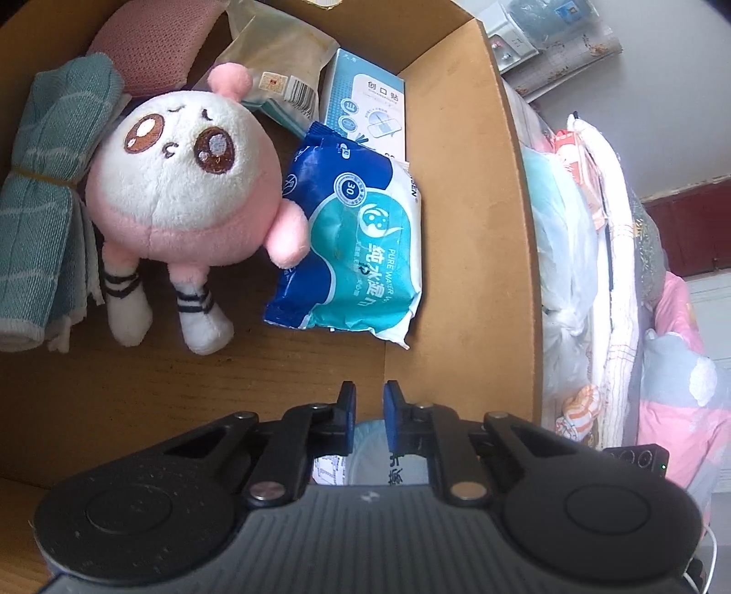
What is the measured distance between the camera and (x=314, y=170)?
180mm

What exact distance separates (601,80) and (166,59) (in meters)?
2.181

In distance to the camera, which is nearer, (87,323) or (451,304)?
(87,323)

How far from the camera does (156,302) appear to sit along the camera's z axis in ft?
0.511

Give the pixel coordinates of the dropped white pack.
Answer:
(373, 441)

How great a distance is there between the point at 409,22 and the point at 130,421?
1.156ft

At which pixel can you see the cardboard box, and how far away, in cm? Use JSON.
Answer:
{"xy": [462, 192], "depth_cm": 19.8}

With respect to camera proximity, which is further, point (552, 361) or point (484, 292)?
point (552, 361)

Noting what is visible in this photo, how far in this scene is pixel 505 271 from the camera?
0.551ft

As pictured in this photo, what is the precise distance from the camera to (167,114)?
10.3cm

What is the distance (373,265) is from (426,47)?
0.225m

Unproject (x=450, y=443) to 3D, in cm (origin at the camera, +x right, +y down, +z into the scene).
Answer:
(2.0, 3.2, 7.8)

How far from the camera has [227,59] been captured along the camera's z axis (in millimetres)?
159

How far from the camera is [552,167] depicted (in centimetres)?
26.0

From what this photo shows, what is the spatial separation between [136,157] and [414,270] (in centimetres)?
15.8

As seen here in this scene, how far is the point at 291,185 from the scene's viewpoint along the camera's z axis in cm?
17.9

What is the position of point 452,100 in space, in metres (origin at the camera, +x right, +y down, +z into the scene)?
(0.061, -0.158, 0.213)

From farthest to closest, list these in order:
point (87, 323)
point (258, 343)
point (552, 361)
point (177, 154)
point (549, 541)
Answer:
1. point (552, 361)
2. point (258, 343)
3. point (87, 323)
4. point (177, 154)
5. point (549, 541)

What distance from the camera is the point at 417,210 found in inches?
8.28
